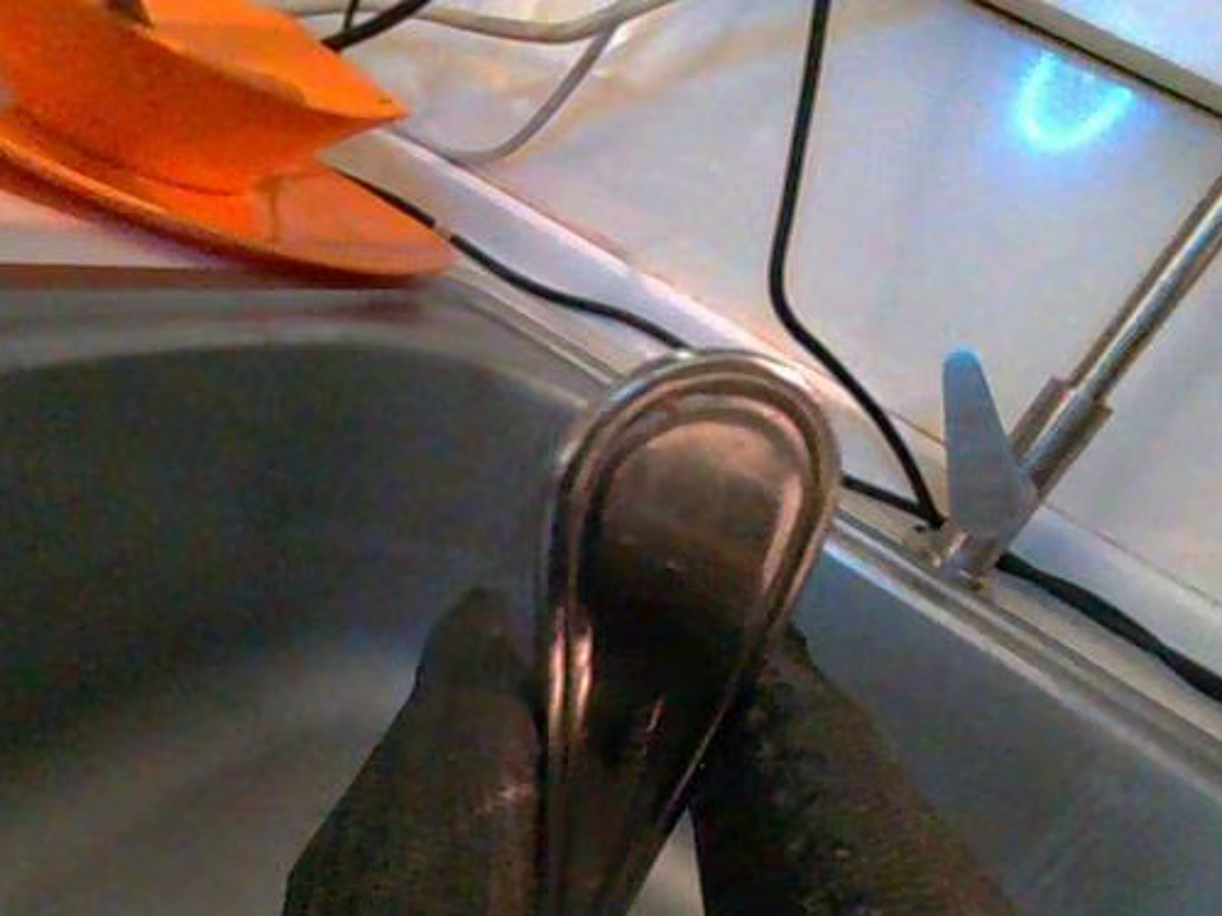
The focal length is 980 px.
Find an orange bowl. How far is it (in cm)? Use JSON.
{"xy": [209, 99], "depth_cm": 32.3}
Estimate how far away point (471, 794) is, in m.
0.07
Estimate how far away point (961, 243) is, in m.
0.42
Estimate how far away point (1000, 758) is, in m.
0.38
